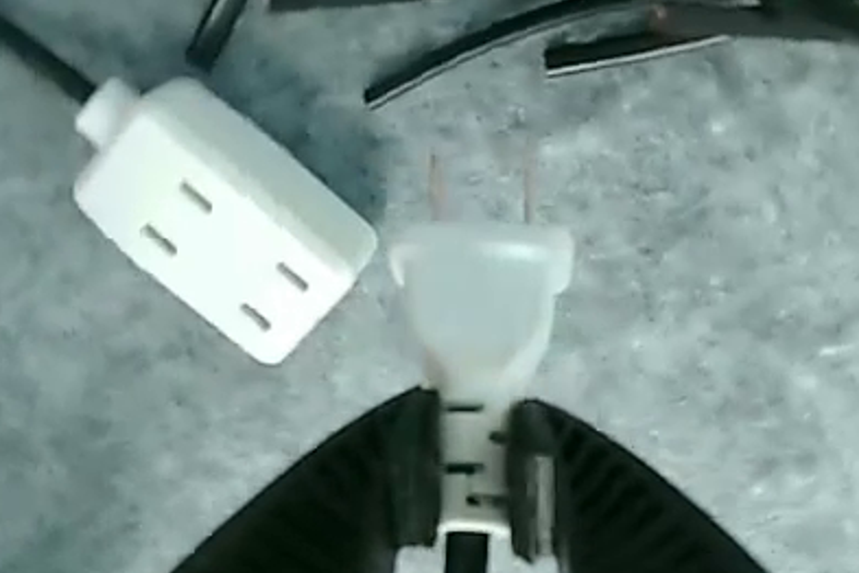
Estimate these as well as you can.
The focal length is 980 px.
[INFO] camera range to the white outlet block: 0.18 m.
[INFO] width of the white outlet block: 0.03 m.
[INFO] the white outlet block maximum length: 0.06 m.
